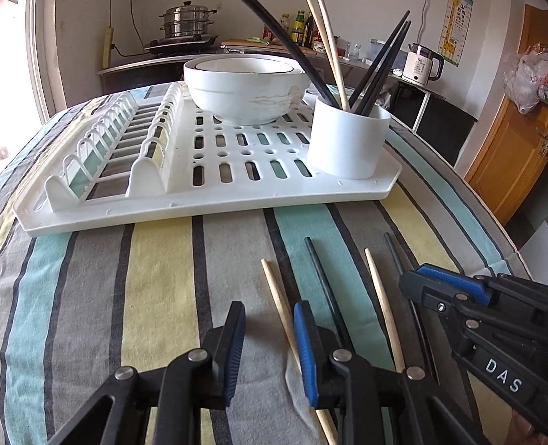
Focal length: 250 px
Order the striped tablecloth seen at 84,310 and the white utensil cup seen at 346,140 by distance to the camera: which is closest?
the striped tablecloth
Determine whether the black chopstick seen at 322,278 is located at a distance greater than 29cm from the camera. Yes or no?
no
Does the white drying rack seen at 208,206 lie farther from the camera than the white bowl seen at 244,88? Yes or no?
no
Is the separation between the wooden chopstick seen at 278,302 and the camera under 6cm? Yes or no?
no
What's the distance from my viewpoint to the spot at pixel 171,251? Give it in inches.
5.8in
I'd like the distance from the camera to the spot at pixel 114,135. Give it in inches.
9.4in
